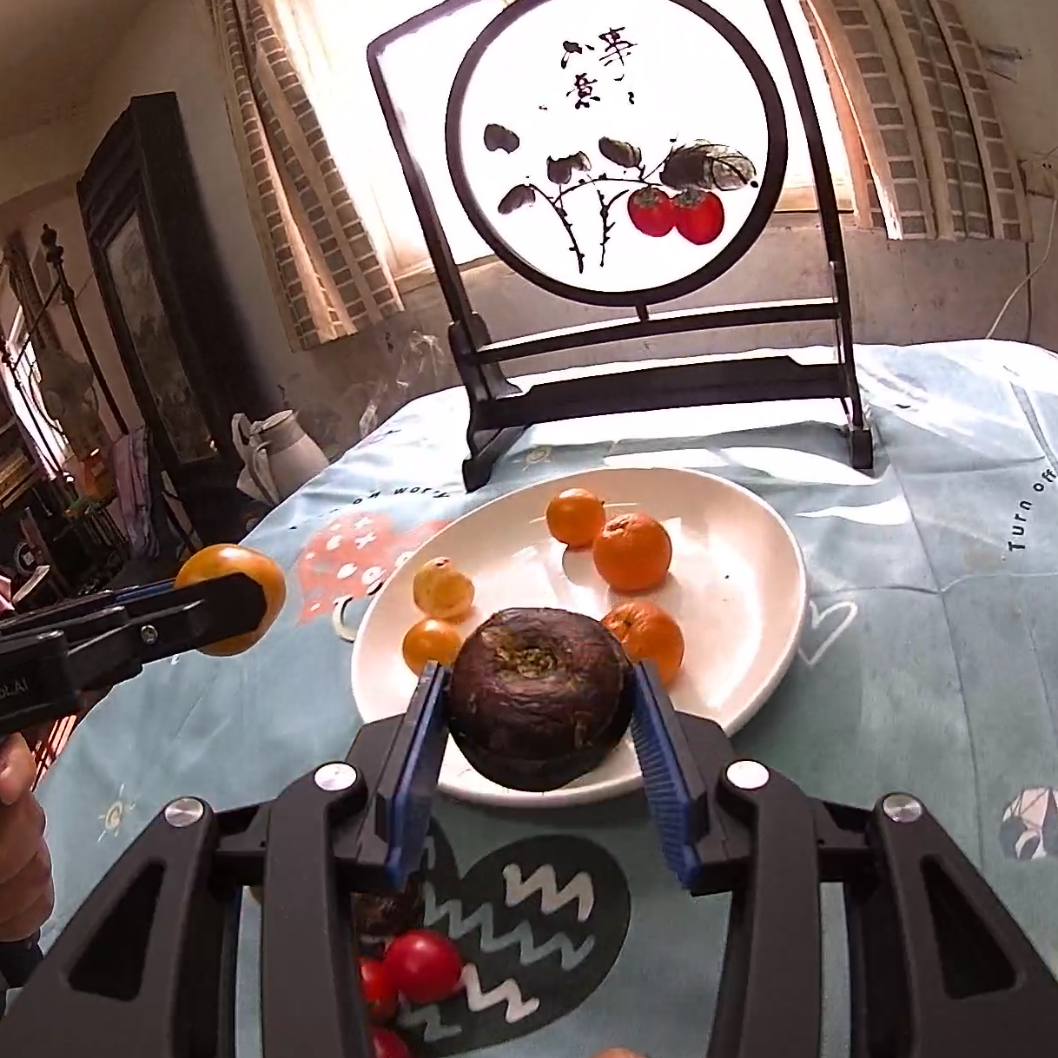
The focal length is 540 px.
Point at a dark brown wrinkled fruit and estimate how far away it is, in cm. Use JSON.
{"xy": [538, 699], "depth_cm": 10.3}
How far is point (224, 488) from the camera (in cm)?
149.9
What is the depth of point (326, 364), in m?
1.364
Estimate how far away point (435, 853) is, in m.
0.211
